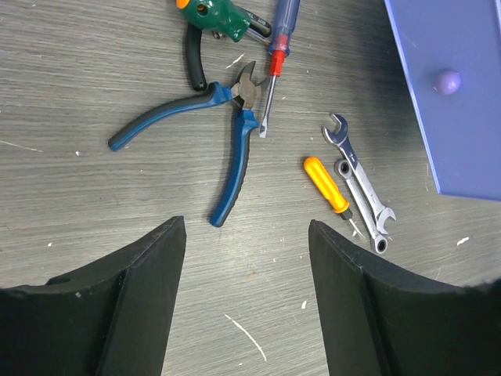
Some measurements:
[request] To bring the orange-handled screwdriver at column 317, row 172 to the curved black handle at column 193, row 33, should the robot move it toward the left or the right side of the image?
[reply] Left.
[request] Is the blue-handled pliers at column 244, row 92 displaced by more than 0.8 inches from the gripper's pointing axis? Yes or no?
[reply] Yes.
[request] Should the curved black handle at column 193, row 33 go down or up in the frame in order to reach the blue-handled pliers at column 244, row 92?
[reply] Down.
